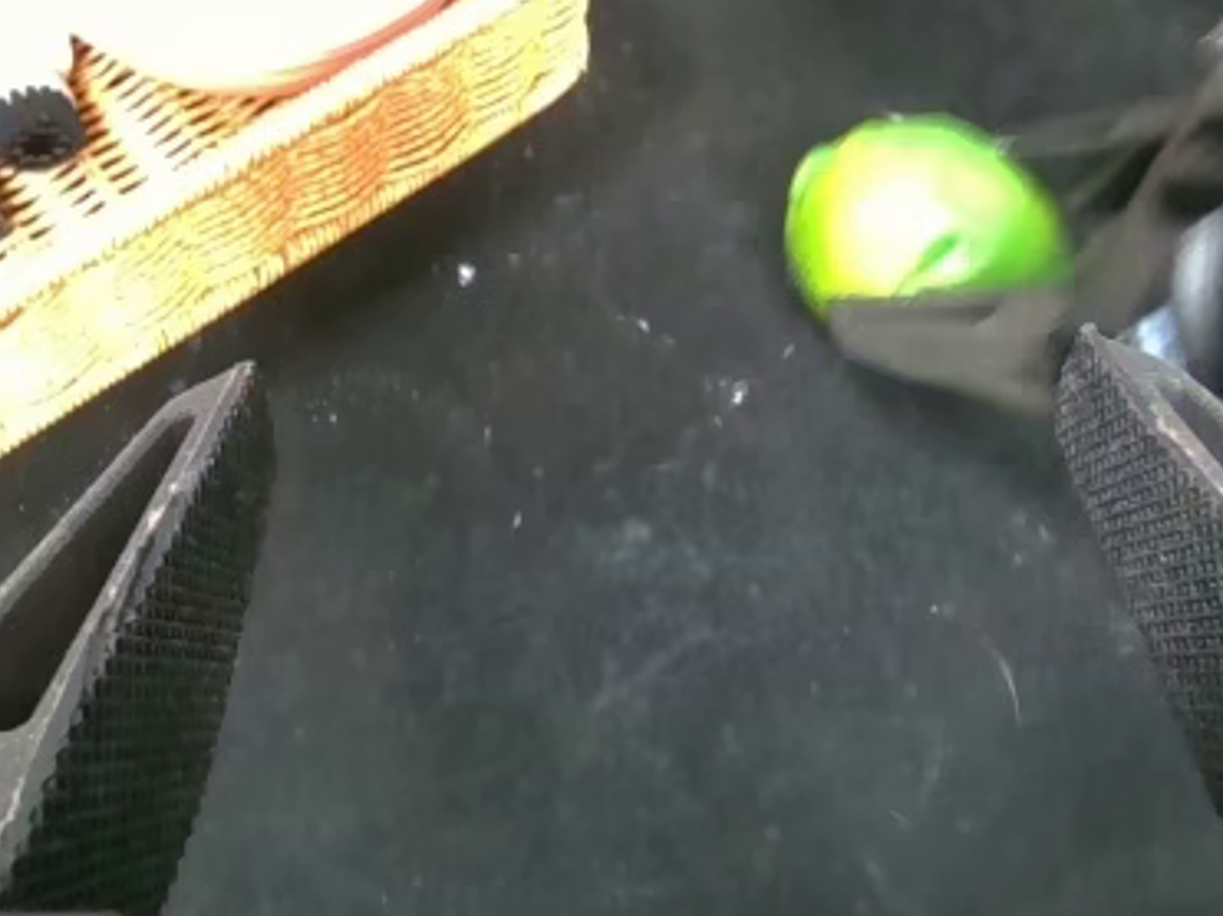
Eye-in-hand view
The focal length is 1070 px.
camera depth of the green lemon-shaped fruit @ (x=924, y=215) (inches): 11.0
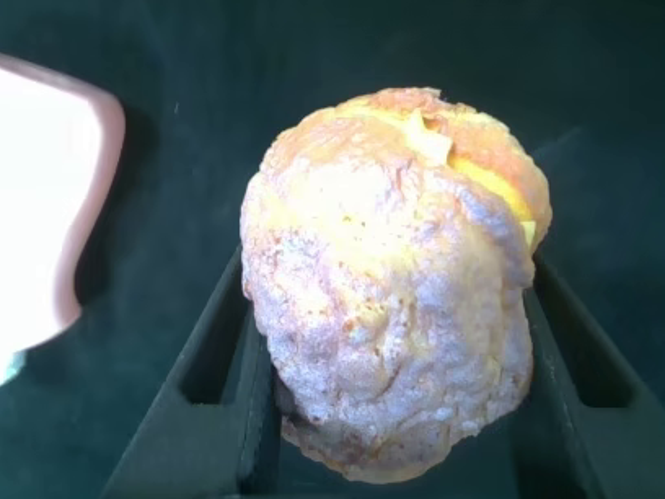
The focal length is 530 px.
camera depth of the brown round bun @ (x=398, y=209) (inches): 3.2
